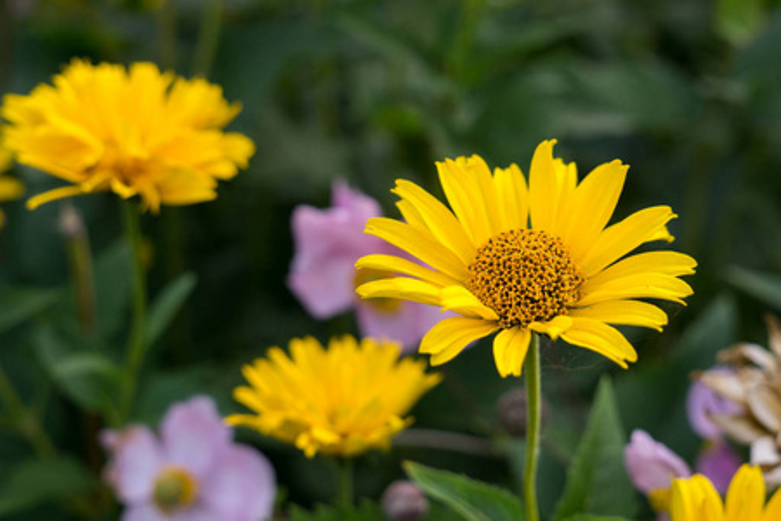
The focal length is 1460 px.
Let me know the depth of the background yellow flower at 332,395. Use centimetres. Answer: 37.9 centimeters.
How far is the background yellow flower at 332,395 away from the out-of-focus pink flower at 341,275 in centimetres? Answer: 9.9 centimeters.
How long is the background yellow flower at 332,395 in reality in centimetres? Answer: 5.1 centimeters.
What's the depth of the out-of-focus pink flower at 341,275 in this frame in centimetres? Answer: 47.4 centimeters.
